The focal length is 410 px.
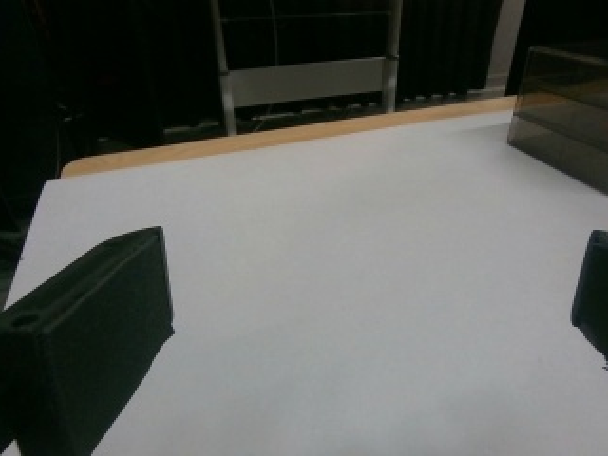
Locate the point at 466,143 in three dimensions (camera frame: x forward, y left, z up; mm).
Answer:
(446, -181, 94)

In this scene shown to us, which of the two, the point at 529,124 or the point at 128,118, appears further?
the point at 128,118

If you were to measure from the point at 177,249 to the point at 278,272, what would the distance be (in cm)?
8.0

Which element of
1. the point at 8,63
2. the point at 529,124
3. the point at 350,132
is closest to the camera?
the point at 529,124

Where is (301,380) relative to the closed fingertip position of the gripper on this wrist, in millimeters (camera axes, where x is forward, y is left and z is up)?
(96, 19, -70)

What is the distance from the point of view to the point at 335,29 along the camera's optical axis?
2056 millimetres

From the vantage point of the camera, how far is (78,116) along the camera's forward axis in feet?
6.13

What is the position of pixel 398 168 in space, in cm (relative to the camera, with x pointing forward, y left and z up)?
(40.1, -9.3, 5.9)

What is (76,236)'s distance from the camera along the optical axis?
32.5 centimetres

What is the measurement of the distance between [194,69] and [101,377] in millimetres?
2224

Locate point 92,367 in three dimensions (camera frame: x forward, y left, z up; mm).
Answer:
(66, 33, -22)

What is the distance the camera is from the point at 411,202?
348 mm

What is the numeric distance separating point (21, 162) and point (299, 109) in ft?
4.73

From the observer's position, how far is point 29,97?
48.90 inches

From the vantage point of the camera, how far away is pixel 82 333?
0.06 meters

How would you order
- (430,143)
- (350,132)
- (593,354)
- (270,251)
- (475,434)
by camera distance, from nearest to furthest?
(475,434) < (593,354) < (270,251) < (430,143) < (350,132)

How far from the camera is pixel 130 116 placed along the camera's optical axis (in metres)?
1.94

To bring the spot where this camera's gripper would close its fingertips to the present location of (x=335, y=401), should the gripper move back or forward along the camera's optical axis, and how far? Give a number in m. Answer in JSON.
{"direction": "forward", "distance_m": 0.085}

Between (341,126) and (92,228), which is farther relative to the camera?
(341,126)

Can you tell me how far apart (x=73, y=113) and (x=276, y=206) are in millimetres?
1848

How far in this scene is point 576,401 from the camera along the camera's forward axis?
189 mm

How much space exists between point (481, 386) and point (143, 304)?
18.1 centimetres

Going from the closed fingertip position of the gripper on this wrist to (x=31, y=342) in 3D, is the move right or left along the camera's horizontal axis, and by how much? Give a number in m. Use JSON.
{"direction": "left", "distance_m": 0.053}

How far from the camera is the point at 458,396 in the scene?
196 mm

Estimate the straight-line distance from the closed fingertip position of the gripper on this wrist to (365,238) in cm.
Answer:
19.7

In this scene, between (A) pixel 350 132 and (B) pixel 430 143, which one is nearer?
(B) pixel 430 143
